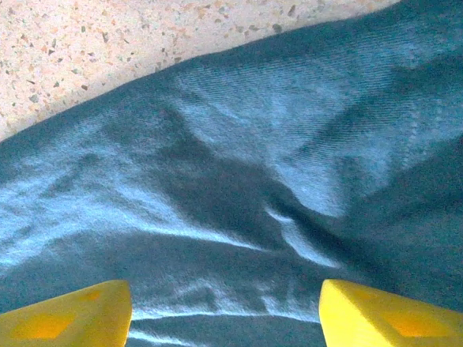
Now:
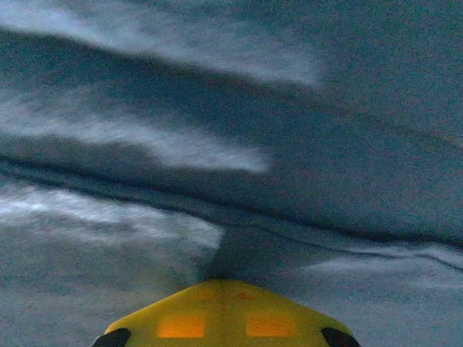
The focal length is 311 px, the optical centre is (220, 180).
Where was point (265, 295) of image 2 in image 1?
on the gripper
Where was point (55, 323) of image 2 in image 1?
out of view
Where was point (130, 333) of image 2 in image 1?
on the gripper
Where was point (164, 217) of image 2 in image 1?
out of view
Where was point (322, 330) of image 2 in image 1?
on the gripper
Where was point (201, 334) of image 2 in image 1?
on the gripper
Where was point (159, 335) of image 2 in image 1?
on the gripper
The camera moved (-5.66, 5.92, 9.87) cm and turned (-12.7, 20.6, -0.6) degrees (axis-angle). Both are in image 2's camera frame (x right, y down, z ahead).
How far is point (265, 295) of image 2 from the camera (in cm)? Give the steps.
Same point in image 1: it moves with the camera, so can't triangulate
Estimated depth ≈ 7.8 cm
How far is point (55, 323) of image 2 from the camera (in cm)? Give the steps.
Same point in image 1: out of view, so can't triangulate
Estimated depth ≈ 9.8 cm
